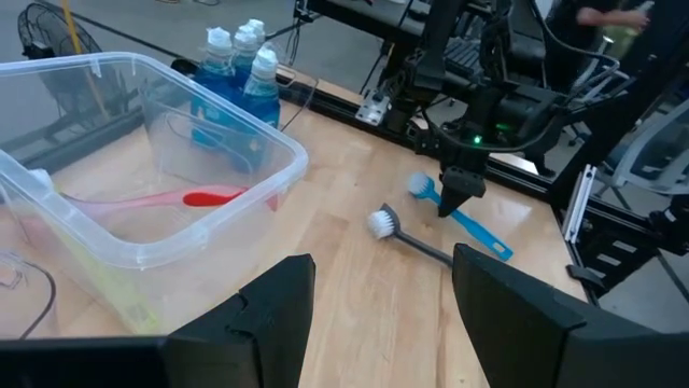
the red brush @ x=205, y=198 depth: 34cm
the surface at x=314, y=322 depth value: 36cm
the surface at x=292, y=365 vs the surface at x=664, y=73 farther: the surface at x=664, y=73
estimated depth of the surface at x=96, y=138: 44cm
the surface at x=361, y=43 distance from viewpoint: 393cm
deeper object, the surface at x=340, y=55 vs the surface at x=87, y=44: the surface at x=340, y=55
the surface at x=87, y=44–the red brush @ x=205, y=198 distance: 142cm
